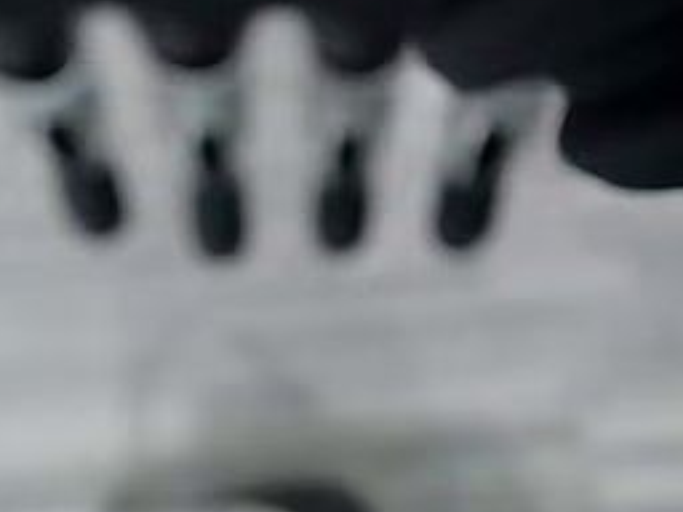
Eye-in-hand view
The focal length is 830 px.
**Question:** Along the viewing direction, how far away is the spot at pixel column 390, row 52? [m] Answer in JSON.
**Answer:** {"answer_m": 0.139}

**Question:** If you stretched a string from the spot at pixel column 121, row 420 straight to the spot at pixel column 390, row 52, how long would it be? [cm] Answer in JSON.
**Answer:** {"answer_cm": 47.6}

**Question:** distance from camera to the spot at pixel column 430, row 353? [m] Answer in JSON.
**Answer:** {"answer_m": 0.610}

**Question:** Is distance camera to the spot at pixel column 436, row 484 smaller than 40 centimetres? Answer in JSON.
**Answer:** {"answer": false}

